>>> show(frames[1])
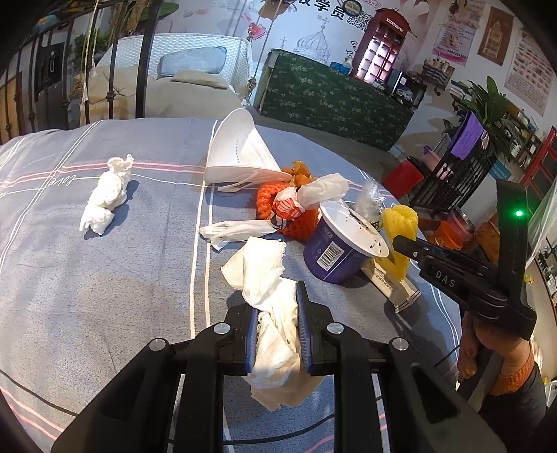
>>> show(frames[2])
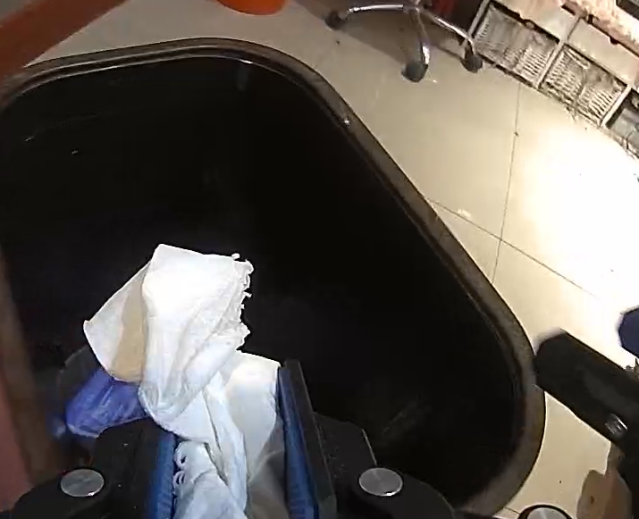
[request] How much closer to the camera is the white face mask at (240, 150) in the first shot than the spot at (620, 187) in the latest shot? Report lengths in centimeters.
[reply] 119
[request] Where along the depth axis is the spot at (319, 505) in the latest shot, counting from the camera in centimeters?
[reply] 8
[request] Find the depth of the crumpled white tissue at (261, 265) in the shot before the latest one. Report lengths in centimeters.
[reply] 12
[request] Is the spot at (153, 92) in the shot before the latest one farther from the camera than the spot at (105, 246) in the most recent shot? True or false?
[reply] True.
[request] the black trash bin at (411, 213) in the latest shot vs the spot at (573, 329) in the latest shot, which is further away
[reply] spot at (573, 329) in the latest shot
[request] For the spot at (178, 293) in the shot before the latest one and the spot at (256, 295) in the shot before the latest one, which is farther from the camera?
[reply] spot at (178, 293) in the shot before the latest one
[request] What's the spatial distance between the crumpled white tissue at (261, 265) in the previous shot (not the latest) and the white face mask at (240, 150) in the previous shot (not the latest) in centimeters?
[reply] 25
